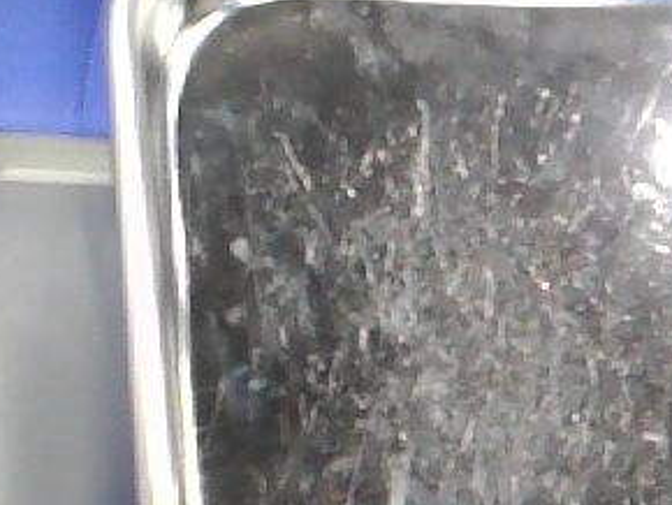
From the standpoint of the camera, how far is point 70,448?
401mm

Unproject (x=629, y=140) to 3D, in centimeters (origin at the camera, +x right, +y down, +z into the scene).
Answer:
(4.1, -1.6, 17.4)

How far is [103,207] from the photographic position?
49.4cm

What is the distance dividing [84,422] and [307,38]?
284mm

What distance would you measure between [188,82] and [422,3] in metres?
0.04

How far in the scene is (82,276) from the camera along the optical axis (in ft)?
1.53

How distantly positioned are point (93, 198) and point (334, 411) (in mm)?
365

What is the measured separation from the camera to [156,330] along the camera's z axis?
0.14 m

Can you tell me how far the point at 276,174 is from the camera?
15.3 cm

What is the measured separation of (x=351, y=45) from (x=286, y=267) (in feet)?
0.11

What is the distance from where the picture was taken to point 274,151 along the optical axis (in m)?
0.15

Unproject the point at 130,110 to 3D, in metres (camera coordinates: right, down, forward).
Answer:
(-0.027, -0.019, 0.150)

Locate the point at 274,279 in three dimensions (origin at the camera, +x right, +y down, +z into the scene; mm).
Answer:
(-8, 3, 150)

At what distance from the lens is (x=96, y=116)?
48.6 cm

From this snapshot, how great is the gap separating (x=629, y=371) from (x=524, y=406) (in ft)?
0.06

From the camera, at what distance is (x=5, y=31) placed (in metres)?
0.45

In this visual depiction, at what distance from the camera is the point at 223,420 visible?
0.475 feet

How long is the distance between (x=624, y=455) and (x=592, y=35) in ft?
0.20
